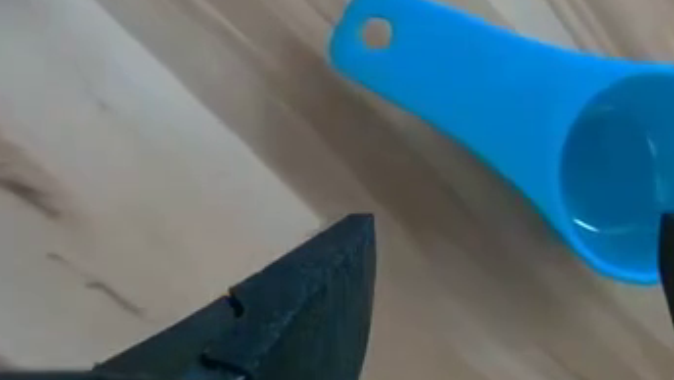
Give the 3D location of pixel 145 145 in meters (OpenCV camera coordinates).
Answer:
(-0.055, -0.014, 0.201)

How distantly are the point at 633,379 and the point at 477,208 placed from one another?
0.088 m

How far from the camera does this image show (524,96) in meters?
0.173

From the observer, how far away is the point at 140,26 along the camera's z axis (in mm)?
197

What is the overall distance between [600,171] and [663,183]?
2.1 cm

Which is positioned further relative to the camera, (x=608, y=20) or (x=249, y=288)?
(x=608, y=20)

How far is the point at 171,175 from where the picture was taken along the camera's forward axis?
20.3cm

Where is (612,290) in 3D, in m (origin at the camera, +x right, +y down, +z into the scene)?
(0.098, 0.037, 0.216)

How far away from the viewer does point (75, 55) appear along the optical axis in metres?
0.197

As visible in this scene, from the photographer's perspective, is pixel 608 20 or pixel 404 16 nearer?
pixel 404 16

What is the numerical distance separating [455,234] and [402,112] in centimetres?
4.4

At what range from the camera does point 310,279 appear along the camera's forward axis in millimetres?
80

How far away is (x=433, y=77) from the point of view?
0.579ft

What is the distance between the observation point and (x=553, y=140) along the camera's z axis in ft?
0.573

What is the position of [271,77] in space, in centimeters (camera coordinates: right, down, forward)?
(-1.9, -3.5, 20.1)

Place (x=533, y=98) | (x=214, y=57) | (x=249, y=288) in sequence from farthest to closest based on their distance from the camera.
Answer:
1. (x=214, y=57)
2. (x=533, y=98)
3. (x=249, y=288)

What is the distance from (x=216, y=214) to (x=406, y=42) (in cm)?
7.8

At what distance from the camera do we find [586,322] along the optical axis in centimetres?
21.7

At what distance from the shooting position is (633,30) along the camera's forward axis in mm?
205

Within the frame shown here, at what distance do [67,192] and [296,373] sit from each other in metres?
0.149

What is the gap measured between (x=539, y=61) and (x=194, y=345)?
0.137 metres

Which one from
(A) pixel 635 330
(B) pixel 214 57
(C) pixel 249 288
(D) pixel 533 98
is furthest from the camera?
(A) pixel 635 330

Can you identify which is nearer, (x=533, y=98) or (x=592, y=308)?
(x=533, y=98)
